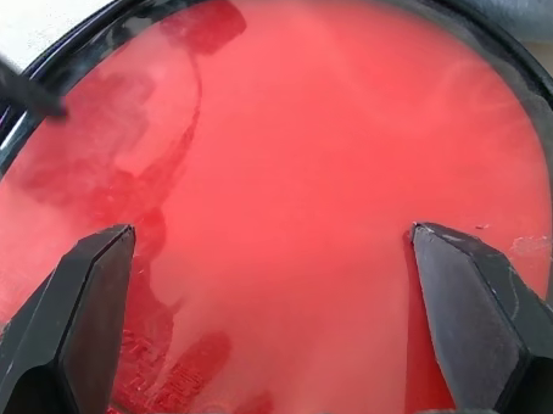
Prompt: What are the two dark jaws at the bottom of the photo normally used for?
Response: Gripping and holding objects

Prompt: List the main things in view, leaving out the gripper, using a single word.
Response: Disc

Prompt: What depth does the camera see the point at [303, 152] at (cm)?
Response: About 15.2 centimetres

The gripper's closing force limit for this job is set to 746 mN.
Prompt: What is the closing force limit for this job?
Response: The closing force limit is 746 mN.

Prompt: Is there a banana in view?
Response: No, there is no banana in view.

